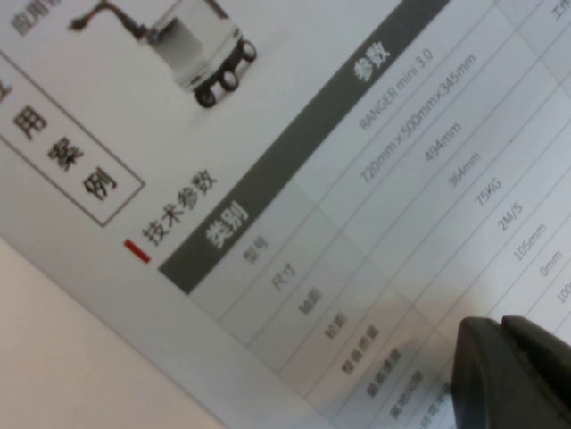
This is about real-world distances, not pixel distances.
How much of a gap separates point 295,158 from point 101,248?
0.045m

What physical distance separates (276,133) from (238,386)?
2.20 inches

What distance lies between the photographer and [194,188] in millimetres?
114

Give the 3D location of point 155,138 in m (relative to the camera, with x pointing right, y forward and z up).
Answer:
(-0.026, 0.111, 0.017)

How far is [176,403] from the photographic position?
114 millimetres

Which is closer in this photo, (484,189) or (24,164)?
(24,164)

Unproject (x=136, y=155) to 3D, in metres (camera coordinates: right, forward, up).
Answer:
(-0.030, 0.110, 0.014)

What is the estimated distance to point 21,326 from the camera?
0.346 ft

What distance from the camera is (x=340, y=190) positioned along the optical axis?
0.122 m

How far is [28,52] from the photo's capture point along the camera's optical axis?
0.105m

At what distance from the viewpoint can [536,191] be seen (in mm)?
136

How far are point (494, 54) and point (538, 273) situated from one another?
55mm

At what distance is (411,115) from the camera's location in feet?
0.414

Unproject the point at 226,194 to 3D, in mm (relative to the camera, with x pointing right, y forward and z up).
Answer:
(-12, 116, 6)

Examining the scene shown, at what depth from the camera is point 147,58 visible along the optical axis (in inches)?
4.36

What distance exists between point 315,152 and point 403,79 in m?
0.028

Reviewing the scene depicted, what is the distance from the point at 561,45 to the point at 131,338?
0.125 meters

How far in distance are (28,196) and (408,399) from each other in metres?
0.094

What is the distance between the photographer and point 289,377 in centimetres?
12.1
